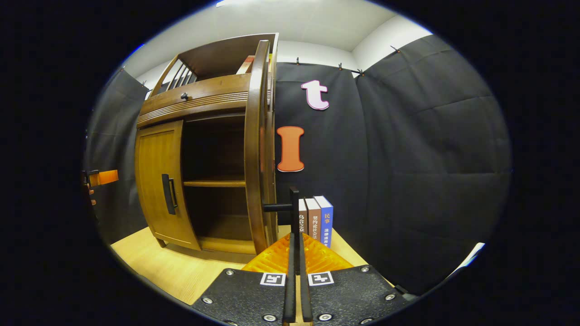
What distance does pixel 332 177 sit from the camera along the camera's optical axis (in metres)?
0.976

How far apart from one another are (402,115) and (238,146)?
1053mm

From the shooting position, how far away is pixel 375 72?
0.826 meters

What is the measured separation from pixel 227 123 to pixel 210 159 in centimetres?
37.4

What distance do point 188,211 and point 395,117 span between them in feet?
4.025

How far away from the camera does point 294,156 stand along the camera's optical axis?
37.79 inches

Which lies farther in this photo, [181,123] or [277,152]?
[277,152]

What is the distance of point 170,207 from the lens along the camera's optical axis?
1.024 ft

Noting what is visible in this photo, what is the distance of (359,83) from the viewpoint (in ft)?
3.382

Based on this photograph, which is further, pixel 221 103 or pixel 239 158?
pixel 239 158

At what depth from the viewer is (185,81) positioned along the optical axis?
0.622 meters

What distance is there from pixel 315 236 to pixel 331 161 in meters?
0.656

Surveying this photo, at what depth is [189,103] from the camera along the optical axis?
0.336m

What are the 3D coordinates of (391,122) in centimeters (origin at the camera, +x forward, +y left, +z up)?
(77.8, -69.1, 34.5)

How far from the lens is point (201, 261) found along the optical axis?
386mm

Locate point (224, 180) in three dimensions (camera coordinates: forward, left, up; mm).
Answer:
(451, 225, -54)

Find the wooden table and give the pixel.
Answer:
(158, 267)

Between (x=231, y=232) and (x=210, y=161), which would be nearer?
(x=231, y=232)
